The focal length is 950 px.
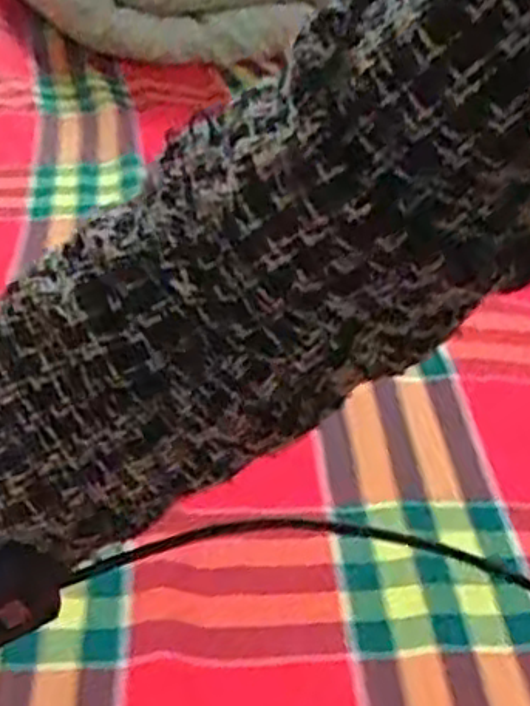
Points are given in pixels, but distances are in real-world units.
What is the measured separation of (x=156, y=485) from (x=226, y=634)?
20.4 cm

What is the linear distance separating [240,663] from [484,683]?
0.131 meters

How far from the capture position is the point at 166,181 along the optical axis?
0.321 metres

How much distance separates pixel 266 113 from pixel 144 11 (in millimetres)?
1000

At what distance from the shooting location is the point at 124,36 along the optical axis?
1.212 metres

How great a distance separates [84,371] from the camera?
1.072ft

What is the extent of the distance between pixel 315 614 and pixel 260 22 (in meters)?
0.963

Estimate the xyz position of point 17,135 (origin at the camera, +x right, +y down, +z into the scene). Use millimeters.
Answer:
(-292, -254, 1132)

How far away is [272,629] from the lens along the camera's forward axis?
20.42 inches

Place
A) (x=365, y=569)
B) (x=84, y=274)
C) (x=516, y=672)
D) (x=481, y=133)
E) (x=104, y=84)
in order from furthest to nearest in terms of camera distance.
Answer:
1. (x=104, y=84)
2. (x=365, y=569)
3. (x=516, y=672)
4. (x=84, y=274)
5. (x=481, y=133)

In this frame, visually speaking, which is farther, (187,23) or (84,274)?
(187,23)

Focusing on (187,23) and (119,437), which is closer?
(119,437)

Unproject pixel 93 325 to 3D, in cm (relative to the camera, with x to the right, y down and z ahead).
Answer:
(-5.8, -0.9, 32.1)

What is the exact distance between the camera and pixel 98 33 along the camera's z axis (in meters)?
1.196

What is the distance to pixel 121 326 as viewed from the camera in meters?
0.320

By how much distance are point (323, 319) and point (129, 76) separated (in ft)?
3.111

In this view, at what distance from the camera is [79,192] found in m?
0.946

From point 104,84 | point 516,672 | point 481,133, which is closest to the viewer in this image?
point 481,133

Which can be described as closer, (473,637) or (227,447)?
(227,447)

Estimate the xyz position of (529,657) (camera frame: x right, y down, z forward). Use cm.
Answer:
(14.5, 16.7, 51.4)

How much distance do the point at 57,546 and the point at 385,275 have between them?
0.508ft

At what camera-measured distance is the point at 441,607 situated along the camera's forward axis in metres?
0.533

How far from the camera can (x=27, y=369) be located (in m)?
0.334
